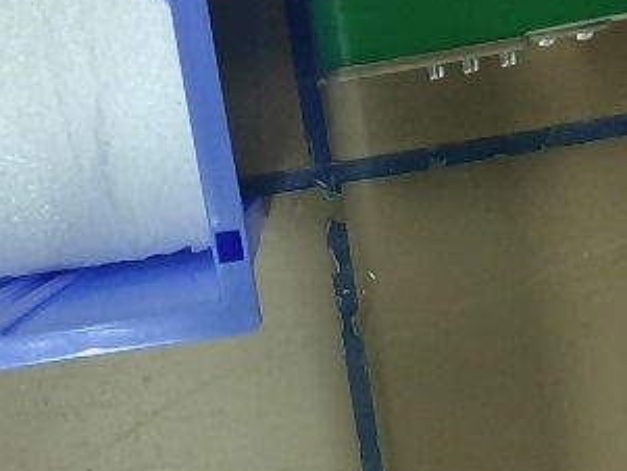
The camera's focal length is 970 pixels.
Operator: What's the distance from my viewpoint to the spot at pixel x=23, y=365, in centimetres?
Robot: 31.9 cm.
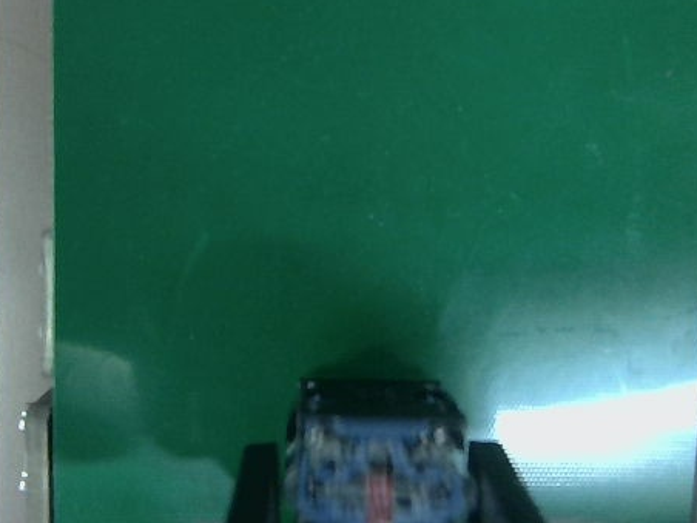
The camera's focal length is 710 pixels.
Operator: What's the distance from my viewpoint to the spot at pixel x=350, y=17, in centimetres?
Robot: 15.8 cm.
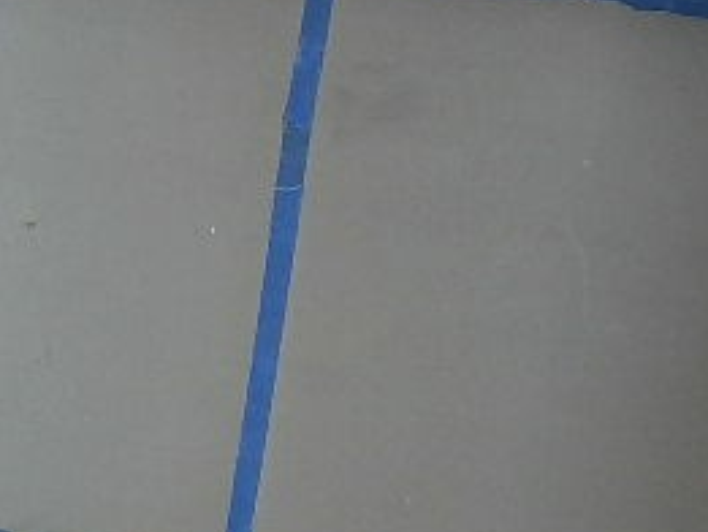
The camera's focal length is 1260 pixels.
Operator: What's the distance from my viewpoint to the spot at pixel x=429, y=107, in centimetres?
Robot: 46.5 cm.
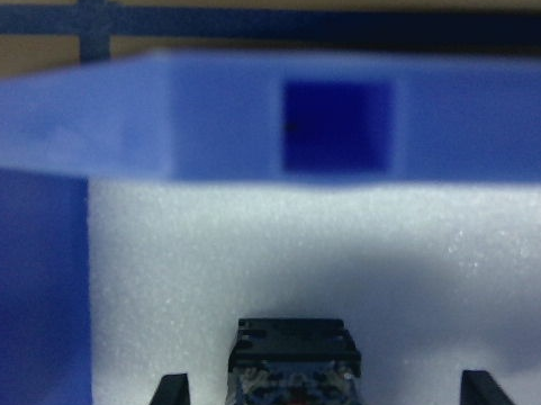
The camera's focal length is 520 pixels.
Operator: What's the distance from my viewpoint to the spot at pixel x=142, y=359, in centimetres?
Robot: 16.6 cm.
